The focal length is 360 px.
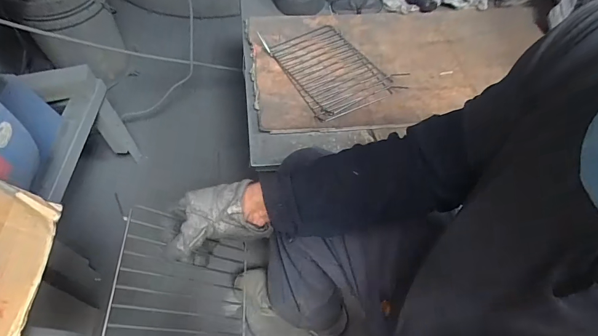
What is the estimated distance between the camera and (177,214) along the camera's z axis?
1.587 ft

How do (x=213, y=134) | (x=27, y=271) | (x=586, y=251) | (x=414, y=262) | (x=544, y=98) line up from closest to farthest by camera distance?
1. (x=586, y=251)
2. (x=544, y=98)
3. (x=27, y=271)
4. (x=414, y=262)
5. (x=213, y=134)

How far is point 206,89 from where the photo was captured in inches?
51.38

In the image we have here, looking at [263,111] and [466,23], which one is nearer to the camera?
[263,111]

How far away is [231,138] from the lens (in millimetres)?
1526

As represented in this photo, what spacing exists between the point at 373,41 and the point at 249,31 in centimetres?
31.3

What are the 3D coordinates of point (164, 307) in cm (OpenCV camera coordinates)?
(-24.6, 25.5, 65.0)

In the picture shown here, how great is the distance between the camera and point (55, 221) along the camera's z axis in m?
0.378

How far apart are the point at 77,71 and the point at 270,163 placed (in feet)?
1.890

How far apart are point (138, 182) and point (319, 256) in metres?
0.822

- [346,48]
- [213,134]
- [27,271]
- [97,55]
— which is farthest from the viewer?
[213,134]

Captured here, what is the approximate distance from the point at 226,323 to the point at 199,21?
1.330 m

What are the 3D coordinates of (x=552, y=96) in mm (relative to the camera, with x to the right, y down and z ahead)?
(207, -58, 291)

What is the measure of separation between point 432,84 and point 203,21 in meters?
1.166

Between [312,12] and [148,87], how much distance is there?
0.783 metres

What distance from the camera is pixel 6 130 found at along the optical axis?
54.9cm

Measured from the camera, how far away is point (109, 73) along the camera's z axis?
1334mm

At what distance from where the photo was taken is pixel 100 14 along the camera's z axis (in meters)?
1.161

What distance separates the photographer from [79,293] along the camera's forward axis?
88.4cm

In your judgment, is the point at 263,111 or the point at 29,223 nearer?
the point at 29,223

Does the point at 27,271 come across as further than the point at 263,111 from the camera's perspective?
No

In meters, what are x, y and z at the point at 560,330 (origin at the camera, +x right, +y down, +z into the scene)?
(0.166, 0.103, 0.226)

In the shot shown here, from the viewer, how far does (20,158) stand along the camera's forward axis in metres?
0.579
